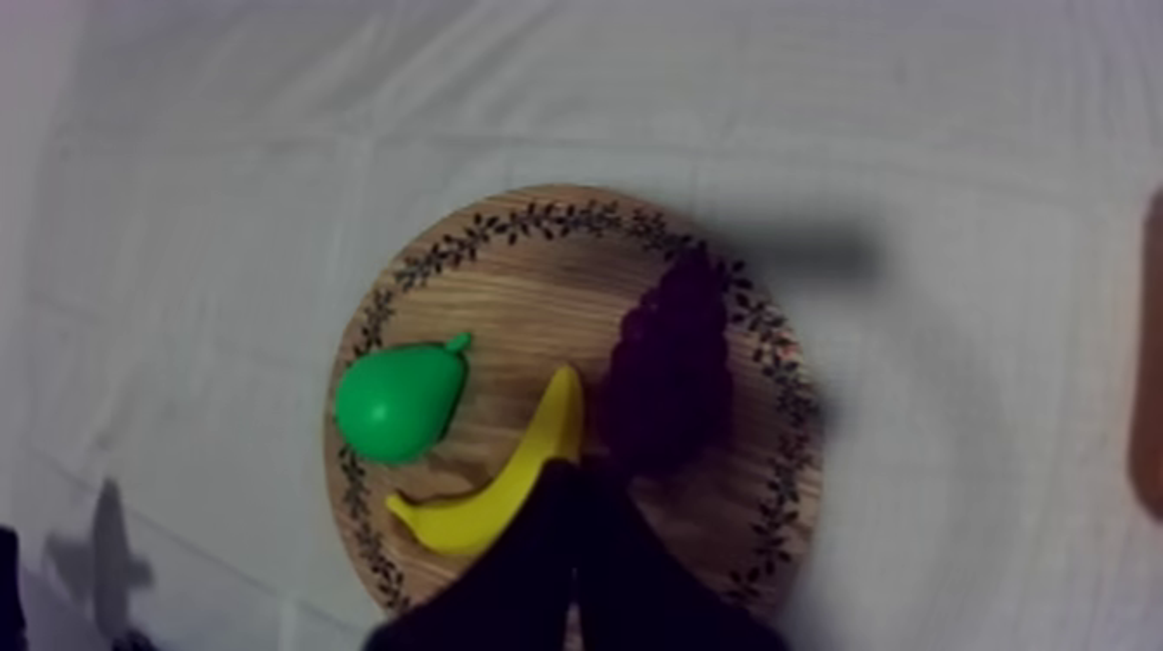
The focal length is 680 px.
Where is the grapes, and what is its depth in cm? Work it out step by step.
Position in the image: (667, 364)
Edges: (653, 288), (670, 471)
Size in pixels = √((670 - 653)² + (471 - 288)²) = 184 px
True size ≈ 9.2 cm
Depth = focal length × true size / size in pixels = 680 × 9.2 / 184 = 34.0 cm
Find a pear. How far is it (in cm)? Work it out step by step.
Position in the image: (400, 399)
Edges: (395, 347), (417, 459)
Size in pixels = √((417 - 395)² + (459 - 347)²) = 114 px
True size ≈ 6.6 cm
Depth = focal length × true size / size in pixels = 680 × 6.6 / 114 = 39.4 cm
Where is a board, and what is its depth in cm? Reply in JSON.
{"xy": [518, 225], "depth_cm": 39.4}
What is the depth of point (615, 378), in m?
0.334
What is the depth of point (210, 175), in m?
0.480
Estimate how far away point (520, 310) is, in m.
0.396
